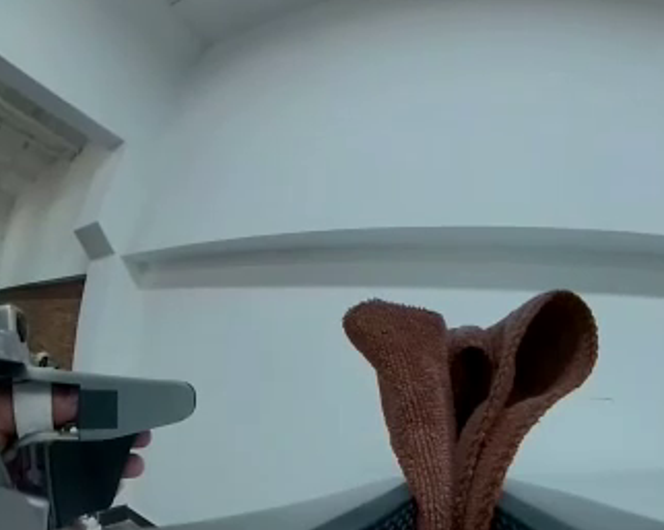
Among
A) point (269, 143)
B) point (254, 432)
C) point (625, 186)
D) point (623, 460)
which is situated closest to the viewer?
point (623, 460)

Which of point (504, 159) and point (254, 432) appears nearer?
point (504, 159)

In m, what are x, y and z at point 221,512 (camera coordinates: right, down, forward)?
(-0.538, 0.960, 1.097)

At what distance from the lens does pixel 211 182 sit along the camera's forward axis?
1.455 metres

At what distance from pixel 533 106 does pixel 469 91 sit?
23.3 cm

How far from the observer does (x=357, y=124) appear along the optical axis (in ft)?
3.785

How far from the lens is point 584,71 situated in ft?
2.666

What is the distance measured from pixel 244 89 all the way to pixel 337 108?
0.696 metres

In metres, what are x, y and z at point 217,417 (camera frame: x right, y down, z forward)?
(-0.498, 0.586, 1.224)

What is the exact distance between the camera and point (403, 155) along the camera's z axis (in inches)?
39.50

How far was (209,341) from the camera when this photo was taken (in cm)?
136.5

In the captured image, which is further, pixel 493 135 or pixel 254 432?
pixel 254 432

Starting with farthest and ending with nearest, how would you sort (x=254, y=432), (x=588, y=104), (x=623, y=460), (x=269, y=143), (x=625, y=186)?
(x=269, y=143)
(x=254, y=432)
(x=588, y=104)
(x=625, y=186)
(x=623, y=460)

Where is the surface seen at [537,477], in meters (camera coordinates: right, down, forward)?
(0.521, 0.583, 0.586)

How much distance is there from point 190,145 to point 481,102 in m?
1.427

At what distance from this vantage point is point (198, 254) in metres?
1.475

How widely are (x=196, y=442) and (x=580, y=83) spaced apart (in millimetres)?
2043

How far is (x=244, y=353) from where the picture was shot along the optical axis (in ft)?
4.066

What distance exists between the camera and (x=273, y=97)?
1.485 metres

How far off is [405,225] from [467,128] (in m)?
0.397

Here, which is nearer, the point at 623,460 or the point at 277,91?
the point at 623,460

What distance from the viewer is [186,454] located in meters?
1.273

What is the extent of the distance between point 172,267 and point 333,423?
1.181 metres
